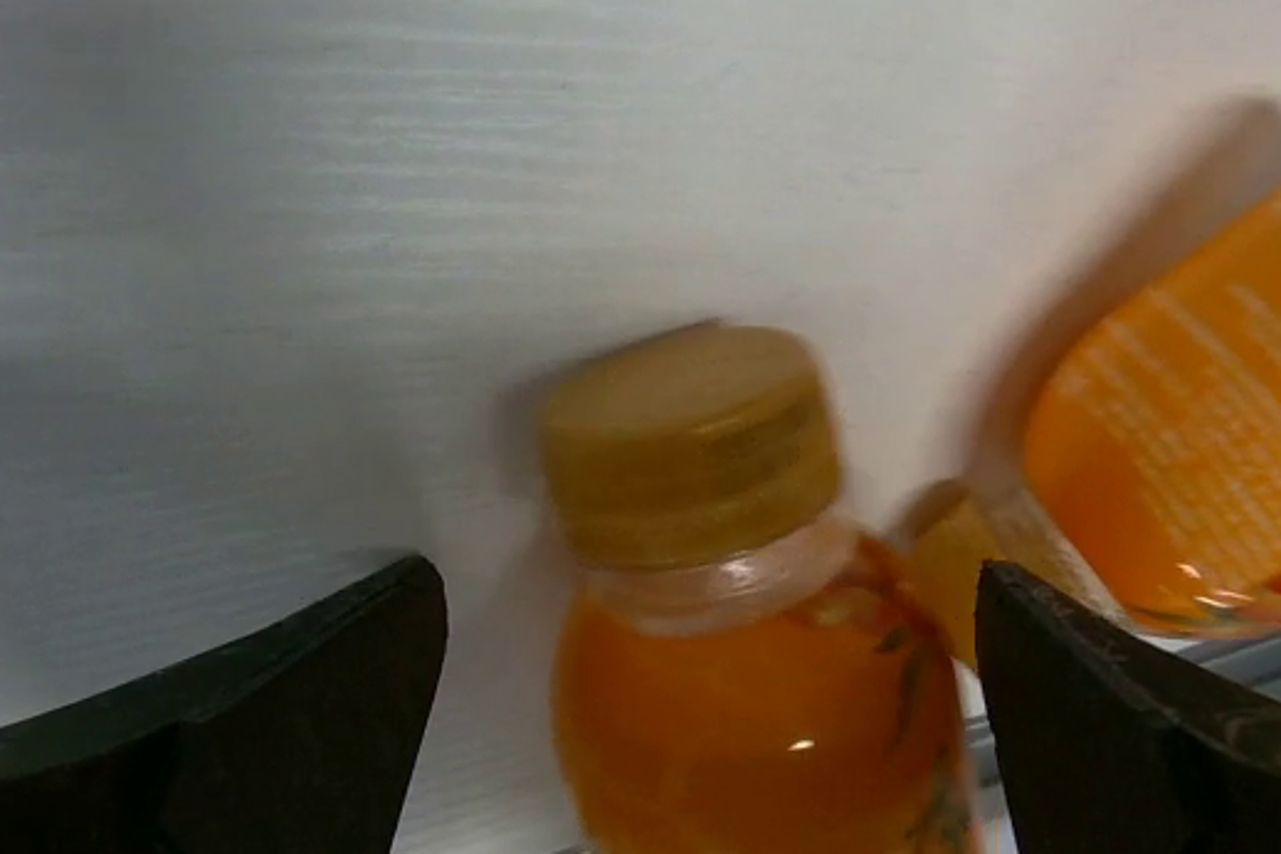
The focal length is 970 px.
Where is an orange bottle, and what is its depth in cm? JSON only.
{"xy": [761, 707], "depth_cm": 12.1}
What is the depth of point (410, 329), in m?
0.127
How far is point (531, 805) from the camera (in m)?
0.185
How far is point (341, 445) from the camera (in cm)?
13.1
